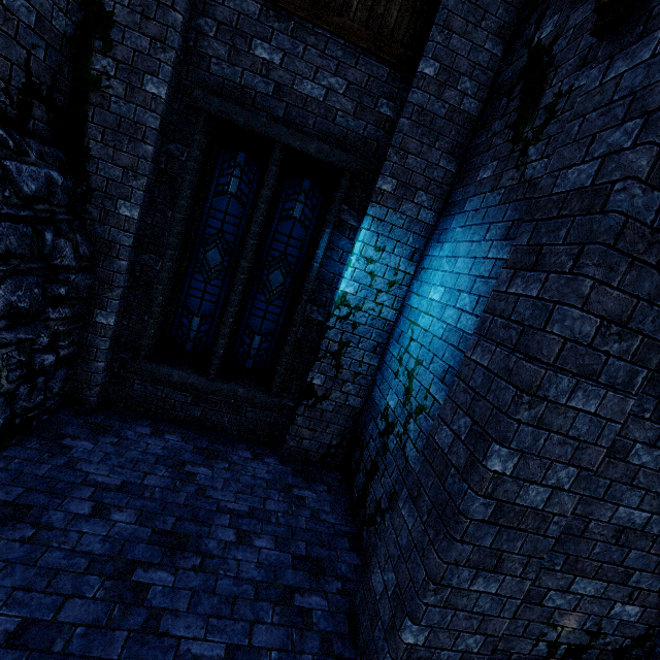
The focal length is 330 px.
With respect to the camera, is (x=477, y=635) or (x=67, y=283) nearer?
(x=477, y=635)

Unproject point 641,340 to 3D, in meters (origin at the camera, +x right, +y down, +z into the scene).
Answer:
(1.94, 0.07, 2.05)

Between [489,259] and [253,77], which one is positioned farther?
[253,77]

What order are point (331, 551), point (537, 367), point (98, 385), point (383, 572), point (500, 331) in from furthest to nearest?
1. point (98, 385)
2. point (331, 551)
3. point (383, 572)
4. point (500, 331)
5. point (537, 367)

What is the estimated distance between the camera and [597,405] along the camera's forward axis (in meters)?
2.12

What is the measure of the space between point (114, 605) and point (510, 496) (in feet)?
10.5

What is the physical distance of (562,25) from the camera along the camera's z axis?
3395 millimetres

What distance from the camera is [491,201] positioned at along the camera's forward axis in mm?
3662

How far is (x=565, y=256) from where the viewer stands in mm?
2078

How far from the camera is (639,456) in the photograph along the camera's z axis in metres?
2.65

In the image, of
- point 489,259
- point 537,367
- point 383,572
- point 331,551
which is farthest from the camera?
point 331,551

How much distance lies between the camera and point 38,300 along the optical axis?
3.81 m

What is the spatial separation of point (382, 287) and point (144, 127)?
12.0 ft

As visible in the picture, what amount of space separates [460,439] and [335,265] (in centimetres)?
321

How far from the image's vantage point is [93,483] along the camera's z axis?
369 cm

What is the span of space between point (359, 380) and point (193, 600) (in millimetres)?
3229

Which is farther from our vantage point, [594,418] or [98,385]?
[98,385]

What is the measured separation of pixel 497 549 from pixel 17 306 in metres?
4.99

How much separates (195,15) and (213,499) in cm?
596

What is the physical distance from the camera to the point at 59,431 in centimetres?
424

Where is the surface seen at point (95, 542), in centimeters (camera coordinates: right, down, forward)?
(-220, 200, 310)

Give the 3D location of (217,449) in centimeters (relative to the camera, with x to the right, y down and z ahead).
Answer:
(-170, 180, 498)

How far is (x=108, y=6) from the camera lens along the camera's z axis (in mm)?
3730
